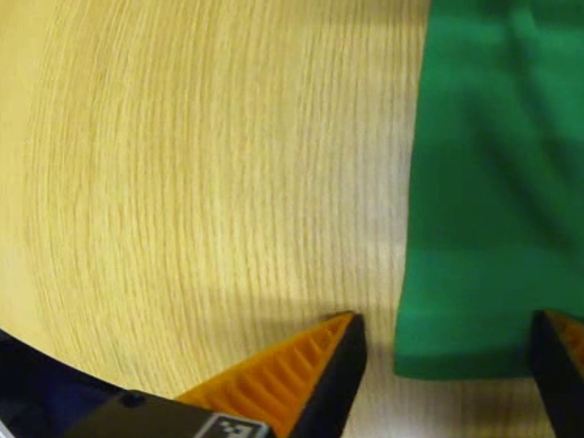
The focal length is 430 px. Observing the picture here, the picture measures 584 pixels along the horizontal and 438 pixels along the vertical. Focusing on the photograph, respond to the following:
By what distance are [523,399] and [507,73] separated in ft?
0.462

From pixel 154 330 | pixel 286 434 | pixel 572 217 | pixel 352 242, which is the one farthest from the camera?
pixel 154 330

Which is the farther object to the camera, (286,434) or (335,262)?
(335,262)

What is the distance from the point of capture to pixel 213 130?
0.158 m

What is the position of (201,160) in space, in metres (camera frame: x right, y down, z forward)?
(-0.036, -0.024, 0.160)

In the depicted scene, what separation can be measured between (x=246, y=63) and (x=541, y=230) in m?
0.128

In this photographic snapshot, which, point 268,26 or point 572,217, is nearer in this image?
point 572,217

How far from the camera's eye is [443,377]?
139mm

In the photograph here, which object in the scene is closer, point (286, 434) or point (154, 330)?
point (286, 434)

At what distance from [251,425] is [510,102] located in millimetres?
130

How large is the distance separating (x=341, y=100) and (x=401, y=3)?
0.047 metres

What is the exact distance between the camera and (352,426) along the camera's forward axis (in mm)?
157

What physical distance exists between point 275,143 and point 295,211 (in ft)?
0.093

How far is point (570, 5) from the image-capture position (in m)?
0.103

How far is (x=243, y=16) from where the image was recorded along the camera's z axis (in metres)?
0.151

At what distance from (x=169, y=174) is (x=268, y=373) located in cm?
9.4

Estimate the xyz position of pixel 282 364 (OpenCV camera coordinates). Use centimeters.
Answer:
(-0.6, 4.9, 12.1)

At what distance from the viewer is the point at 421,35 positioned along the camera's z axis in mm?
128

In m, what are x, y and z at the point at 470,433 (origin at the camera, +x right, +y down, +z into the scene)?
(0.061, 0.104, 0.141)

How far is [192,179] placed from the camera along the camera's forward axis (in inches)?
6.40

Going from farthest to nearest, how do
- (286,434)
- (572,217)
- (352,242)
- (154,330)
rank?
(154,330), (352,242), (572,217), (286,434)

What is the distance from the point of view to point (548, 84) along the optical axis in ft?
0.361

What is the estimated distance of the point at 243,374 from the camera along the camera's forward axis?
11.6cm
